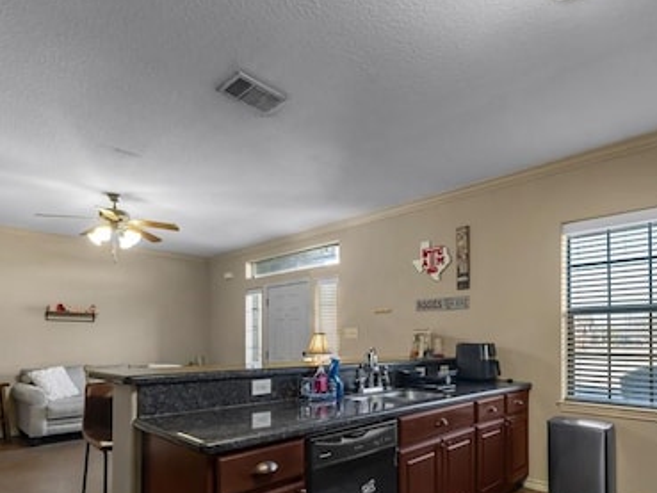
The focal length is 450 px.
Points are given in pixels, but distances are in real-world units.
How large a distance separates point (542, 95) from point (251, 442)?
2472 mm

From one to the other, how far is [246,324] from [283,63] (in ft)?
17.3

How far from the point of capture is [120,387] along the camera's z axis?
7.17ft

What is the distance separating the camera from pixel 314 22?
2.15 metres

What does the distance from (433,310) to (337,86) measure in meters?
2.53

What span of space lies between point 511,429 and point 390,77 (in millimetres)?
2655

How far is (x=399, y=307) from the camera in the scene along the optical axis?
188 inches

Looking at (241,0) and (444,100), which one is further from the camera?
(444,100)

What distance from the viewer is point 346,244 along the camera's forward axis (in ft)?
18.2

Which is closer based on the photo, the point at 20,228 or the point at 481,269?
the point at 481,269

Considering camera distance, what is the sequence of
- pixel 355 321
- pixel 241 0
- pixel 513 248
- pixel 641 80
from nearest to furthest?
pixel 241 0 → pixel 641 80 → pixel 513 248 → pixel 355 321

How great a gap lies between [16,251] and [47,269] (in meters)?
0.40

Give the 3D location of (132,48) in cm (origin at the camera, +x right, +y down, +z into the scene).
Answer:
(-94, -94, 238)

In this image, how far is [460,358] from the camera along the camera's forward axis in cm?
378

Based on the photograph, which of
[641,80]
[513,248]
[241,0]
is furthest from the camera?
[513,248]

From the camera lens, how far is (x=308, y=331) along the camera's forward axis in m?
5.96

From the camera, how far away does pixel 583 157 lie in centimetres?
346

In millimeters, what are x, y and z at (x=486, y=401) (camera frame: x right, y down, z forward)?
(1142, 1120, 3046)

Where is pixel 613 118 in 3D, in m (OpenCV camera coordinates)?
(1.85, -0.81, 2.92)

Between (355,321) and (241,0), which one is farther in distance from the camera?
(355,321)

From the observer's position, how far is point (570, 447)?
2.97m

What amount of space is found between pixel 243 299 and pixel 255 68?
5145 mm

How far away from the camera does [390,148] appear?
3476 millimetres
